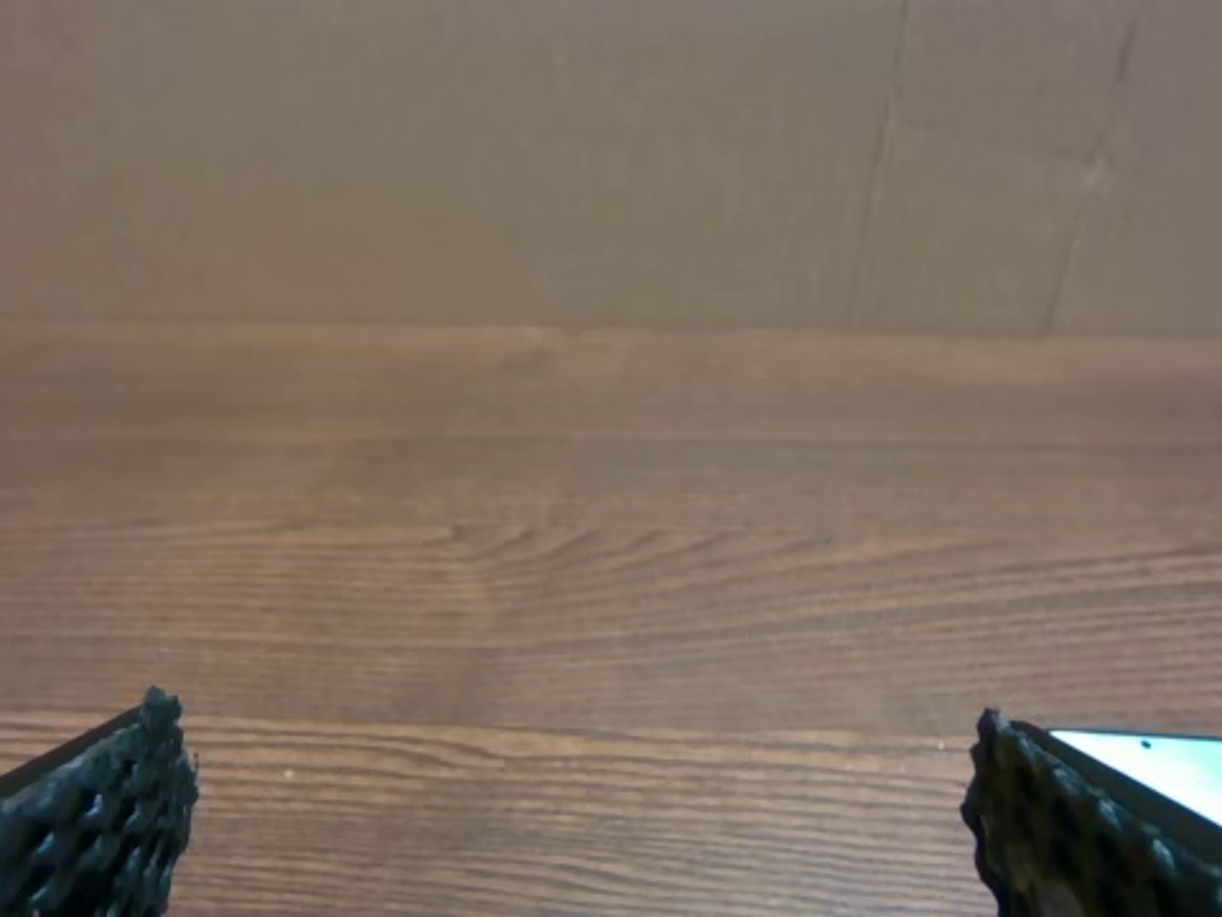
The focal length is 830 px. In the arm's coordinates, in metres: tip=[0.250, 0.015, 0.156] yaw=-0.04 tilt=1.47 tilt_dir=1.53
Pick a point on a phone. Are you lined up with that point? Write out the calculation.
Phone: pixel (1205, 773)
Where the gripper would land, going straight down: below the image
Error right in the image ≈ 0.211 m
Error up in the image ≈ 0.116 m
Image right, in the arm's axes = (cos(yaw), sin(yaw)) = (cos(-0.04), sin(-0.04)) = (0.999, -0.040)
Image up, in the arm's axes = (-sin(yaw), cos(yaw)) = (0.040, 0.999)
Move = error right · image right + error up · image up = 0.211 · (0.999, -0.040) + 0.116 · (0.040, 0.999) = (0.215, 0.107) m
Target = tip + move = (0.250, 0.015) + (0.215, 0.107) = (0.465, 0.122) m
Distance to move = √(0.215² + 0.107²) = 0.240 m
Lined up (within 0.02 m)? 0.240 ≥ 0.02, so no
